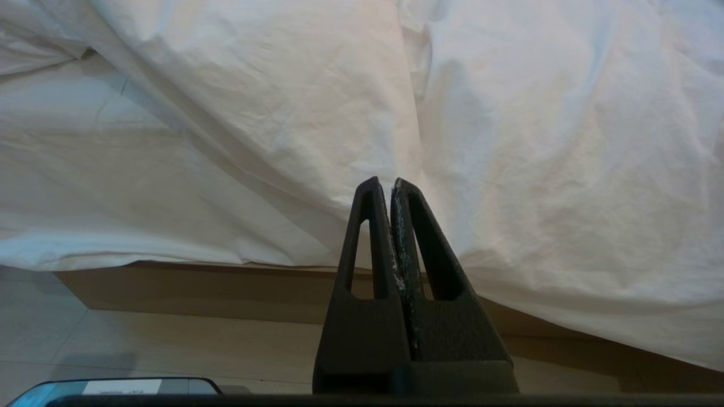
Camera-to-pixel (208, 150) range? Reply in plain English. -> Relative to the camera, pixel (208, 150) sits at a depth of 43.2 cm.
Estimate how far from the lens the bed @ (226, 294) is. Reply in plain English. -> The bed @ (226, 294) sits 72.3 cm from the camera.
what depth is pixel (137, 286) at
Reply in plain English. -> Pixel (137, 286) is at a depth of 72.3 cm.
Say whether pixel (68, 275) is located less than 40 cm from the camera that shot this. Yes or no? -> no
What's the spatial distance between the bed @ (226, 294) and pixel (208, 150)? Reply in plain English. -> Between the bed @ (226, 294) and pixel (208, 150), the distance is 39.0 cm.
